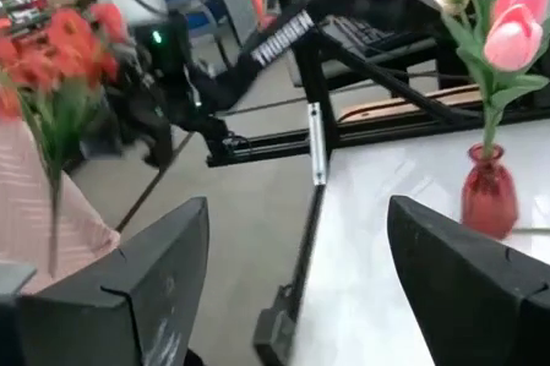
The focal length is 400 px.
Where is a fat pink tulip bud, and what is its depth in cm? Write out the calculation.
Position in the image: (515, 37)
Edge pixels: (494, 26), (536, 53)
Size in the image = sqrt((536 - 494)**2 + (53 - 26)**2) = 50 px
Actual size ~ 3.6 cm
Distance = focal length * actual size / size in the image = 400 * 3.6 / 50 = 28.8 cm
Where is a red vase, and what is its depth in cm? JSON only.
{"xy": [490, 205], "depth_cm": 44.7}
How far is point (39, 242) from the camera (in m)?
1.938
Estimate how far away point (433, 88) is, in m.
0.870
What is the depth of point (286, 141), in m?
0.845
